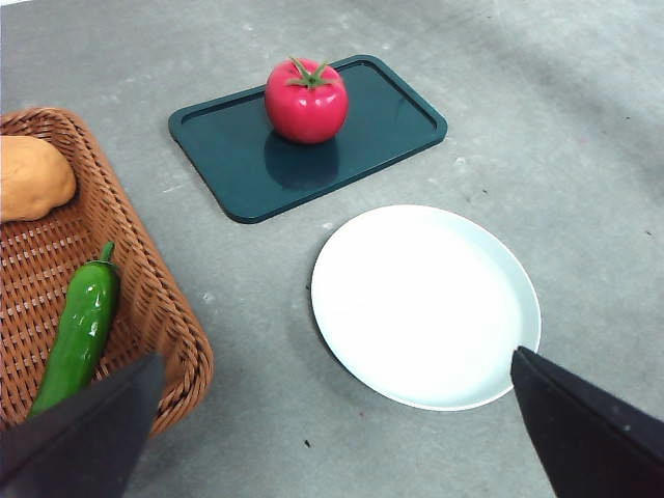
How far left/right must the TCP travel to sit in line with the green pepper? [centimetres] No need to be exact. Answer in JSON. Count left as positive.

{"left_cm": 17}

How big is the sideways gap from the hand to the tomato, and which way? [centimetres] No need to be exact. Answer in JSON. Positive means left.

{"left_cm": 3}

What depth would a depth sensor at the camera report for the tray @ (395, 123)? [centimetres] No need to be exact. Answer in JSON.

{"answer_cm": 52}

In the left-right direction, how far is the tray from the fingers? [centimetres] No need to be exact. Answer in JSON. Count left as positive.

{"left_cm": -6}

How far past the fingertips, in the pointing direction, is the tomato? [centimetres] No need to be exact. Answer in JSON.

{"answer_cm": 35}

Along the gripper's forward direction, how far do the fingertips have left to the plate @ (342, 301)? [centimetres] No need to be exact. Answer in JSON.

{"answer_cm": 24}

